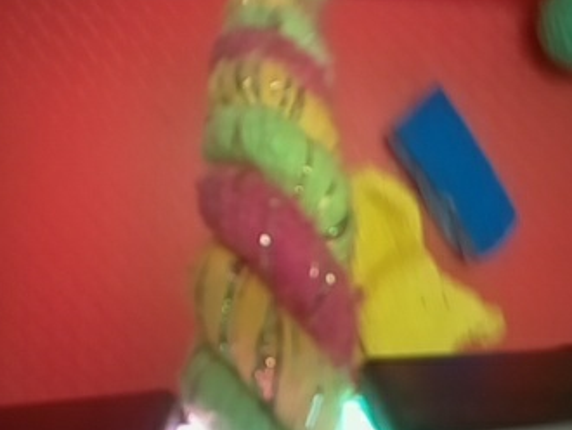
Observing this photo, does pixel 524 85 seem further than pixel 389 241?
Yes

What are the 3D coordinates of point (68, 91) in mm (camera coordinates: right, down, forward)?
(-95, -54, 247)

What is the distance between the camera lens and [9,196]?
0.801ft

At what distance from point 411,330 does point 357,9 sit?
0.139 m

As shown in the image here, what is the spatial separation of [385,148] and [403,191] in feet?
0.110

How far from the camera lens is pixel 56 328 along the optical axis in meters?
0.242

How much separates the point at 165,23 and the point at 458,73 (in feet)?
0.426

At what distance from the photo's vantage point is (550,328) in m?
0.248

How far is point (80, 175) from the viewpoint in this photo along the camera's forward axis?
0.245 meters

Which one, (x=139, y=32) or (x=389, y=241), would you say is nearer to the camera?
(x=389, y=241)

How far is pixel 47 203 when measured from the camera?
24.4 cm

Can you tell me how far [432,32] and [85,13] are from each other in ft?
0.499

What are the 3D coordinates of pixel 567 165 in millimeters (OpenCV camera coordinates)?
(124, -22, 251)

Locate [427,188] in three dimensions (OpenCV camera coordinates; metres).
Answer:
(0.058, -0.011, 0.234)

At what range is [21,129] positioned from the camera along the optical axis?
24.6cm

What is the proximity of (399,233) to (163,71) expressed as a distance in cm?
12.2

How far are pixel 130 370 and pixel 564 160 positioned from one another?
210 mm

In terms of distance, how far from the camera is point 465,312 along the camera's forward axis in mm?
221

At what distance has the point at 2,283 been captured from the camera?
242 mm

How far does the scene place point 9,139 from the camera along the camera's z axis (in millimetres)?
245

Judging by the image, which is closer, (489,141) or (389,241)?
(389,241)
